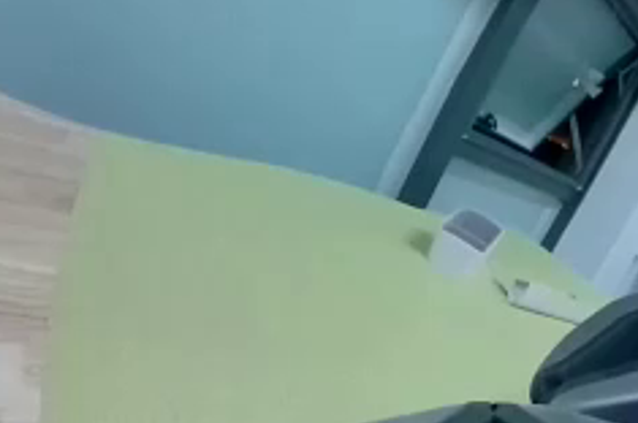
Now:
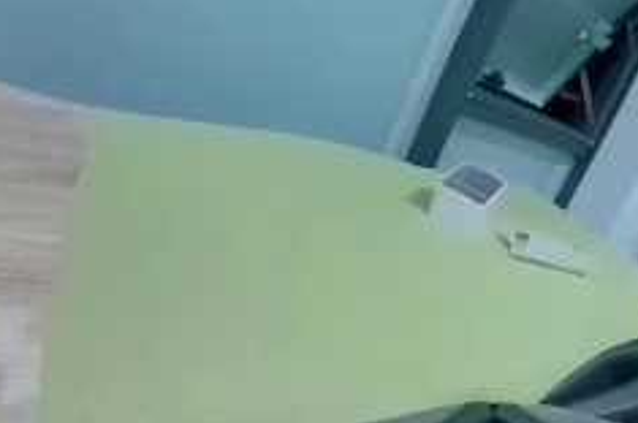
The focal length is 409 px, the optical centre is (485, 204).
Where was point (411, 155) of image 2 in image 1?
[403, 195]
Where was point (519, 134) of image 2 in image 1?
[510, 177]
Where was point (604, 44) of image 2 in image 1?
[594, 92]
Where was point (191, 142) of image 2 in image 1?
[190, 172]
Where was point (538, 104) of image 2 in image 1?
[529, 148]
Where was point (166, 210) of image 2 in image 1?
[167, 244]
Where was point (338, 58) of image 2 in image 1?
[336, 94]
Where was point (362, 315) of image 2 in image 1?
[369, 365]
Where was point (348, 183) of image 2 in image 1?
[347, 223]
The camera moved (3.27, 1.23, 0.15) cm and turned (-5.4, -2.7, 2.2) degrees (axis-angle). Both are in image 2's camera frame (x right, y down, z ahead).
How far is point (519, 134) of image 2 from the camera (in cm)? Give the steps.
In image 1: (510, 177)
Lens distortion: small
Without the rotation = (510, 177) rotated by (5.4, 2.7, -2.2) degrees = (528, 136)
Disparity in x = 528 - 519 = 9 px, too small to triangulate
Depth by eye: about 159.0 cm
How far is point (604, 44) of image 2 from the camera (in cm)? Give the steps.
In image 1: (594, 92)
Lens distortion: too large to triangulate
Depth by eye: about 174.8 cm
